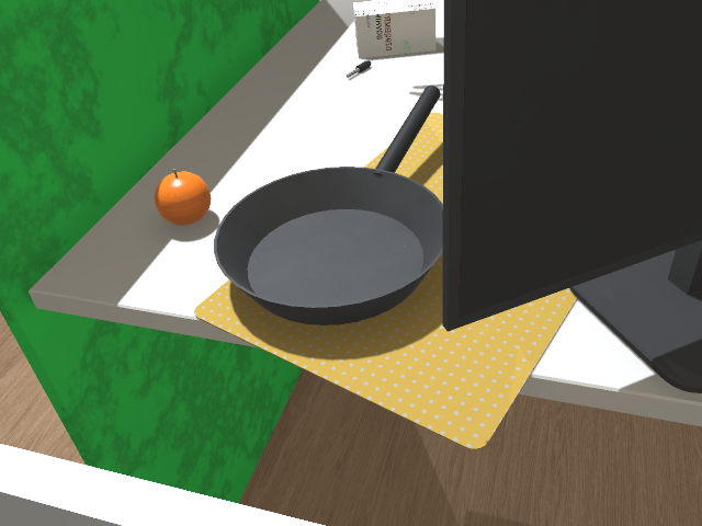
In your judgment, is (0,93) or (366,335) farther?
(0,93)

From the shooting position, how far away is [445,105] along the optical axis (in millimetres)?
390

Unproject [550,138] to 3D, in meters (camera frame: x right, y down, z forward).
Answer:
(0.127, -0.079, 0.428)

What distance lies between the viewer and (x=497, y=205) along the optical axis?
443 mm

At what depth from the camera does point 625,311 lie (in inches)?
23.78

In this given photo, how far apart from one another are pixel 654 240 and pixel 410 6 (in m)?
0.724

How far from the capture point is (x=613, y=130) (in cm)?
44.5

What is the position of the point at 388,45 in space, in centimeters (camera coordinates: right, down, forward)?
(6.4, -36.6, 112.9)

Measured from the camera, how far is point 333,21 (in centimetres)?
129.6

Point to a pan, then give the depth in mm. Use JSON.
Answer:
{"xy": [336, 237], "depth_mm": 738}

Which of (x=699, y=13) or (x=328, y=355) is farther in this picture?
(x=328, y=355)

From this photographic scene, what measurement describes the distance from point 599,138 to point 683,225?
145 millimetres

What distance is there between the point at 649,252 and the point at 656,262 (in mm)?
128

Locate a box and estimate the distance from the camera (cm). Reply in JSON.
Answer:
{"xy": [394, 27], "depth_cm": 111.1}

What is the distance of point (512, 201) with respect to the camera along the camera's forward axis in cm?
44.7

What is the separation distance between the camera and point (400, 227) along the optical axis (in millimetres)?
743

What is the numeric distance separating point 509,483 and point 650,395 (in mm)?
905

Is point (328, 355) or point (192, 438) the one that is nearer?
point (328, 355)

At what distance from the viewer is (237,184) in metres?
0.853
